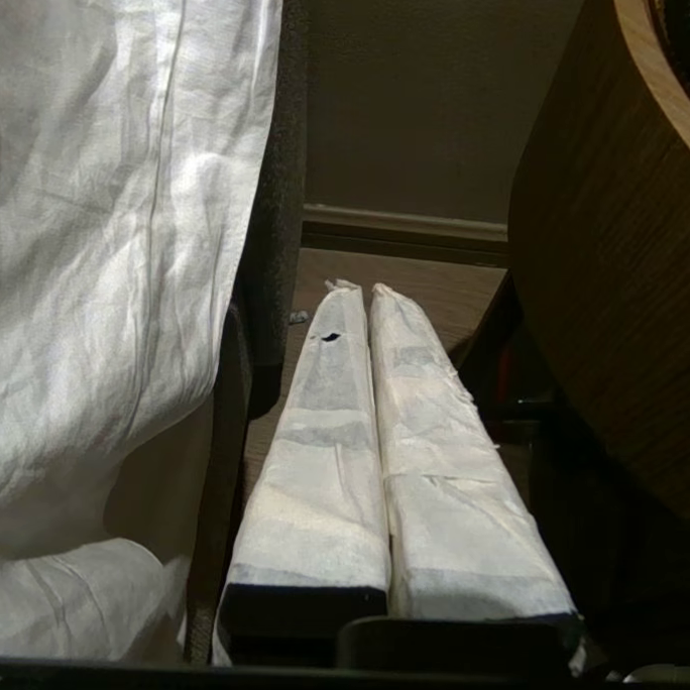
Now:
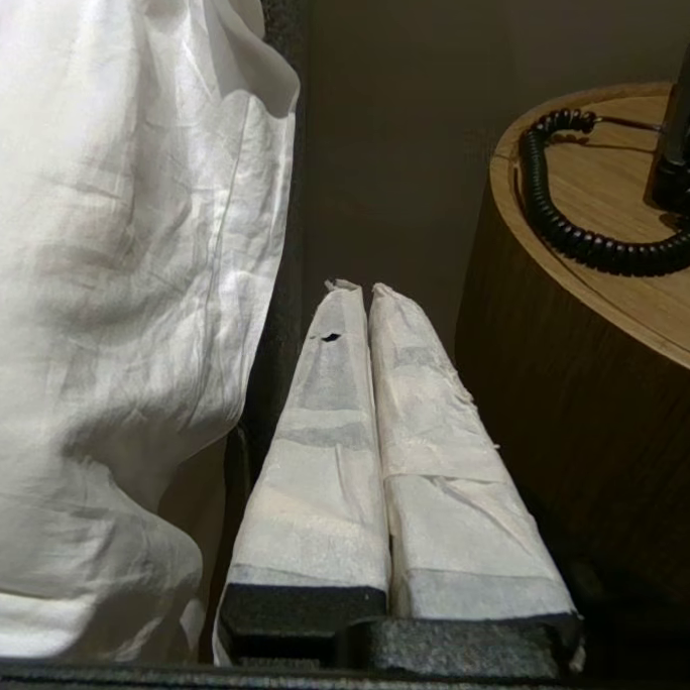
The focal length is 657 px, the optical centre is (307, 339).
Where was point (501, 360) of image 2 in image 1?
[592, 273]
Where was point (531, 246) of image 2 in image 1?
[679, 115]
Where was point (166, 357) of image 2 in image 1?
[80, 342]
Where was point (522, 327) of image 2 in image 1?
[638, 239]
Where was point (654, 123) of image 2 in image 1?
out of view
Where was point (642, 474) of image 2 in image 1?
out of view
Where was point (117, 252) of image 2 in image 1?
out of view
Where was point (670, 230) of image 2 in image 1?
out of view
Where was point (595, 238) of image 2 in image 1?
out of view
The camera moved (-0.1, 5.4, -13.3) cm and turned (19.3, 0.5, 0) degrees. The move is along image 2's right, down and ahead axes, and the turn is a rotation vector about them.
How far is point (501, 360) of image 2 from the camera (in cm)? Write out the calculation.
In image 1: (592, 273)
Lens distortion: small
With the camera's turn undone = (592, 273) rotated by (-19.3, -0.5, 0) degrees = (592, 497)
Shift in y = 497 − 360 = 137 px
Pixels from centre = 497 − 339 = 158 px
Depth = (focal length × move down − pixels from centre × move ahead) ÷ shift = (657 × 5.4 − 158 × (-13.3)) ÷ 137 = (3547.8 − (-2101.4)) ÷ 137 = 5649.2 ÷ 137 = 41.2 cm
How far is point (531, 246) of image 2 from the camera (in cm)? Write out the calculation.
In image 1: (679, 115)
Lens distortion: small
With the camera's turn undone = (679, 115) rotated by (-19.3, -0.5, 0) degrees = (652, 345)
Shift in x = 652 − 531 = 121 px
Pixels from centre = 652 − 307 = 345 px
Depth = (focal length × move right − pixels from centre × move ahead) ÷ shift = (657 × (-0.1) − 345 × (-13.3)) ÷ 121 = (-65.7 − (-4588.5)) ÷ 121 = 4522.8 ÷ 121 = 37.4 cm
